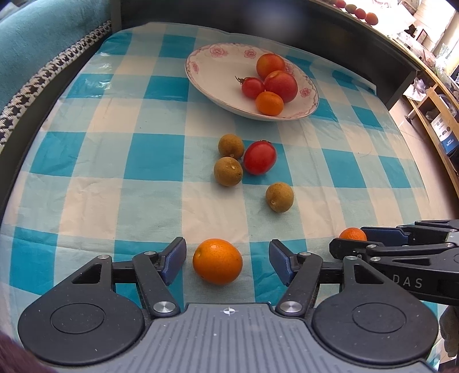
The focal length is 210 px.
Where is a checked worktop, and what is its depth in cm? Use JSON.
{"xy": [86, 184], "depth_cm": 16.9}
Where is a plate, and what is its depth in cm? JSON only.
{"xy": [206, 83], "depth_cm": 25.4}
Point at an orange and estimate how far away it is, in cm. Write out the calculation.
Location: (217, 260)
Opposite edges: (195, 250), (240, 273)
Span in pixels = sqrt((240 - 195)**2 + (273 - 250)**2) = 51 px
Physical span ~ 3.5 cm
Depth = focal length * physical span / span in pixels = 210 * 3.5 / 51 = 14.4 cm
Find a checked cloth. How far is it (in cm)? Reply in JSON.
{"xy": [115, 186], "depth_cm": 17.6}
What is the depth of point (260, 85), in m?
0.25
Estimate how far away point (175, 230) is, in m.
0.17
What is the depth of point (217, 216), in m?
0.19
